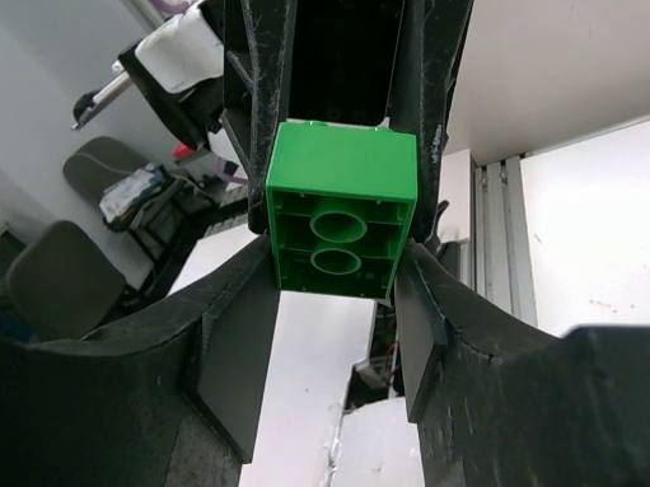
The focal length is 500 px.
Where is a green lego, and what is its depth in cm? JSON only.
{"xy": [340, 182], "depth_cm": 10.9}
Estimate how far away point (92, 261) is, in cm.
200.2
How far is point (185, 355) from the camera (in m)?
0.07
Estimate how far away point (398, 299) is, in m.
0.13
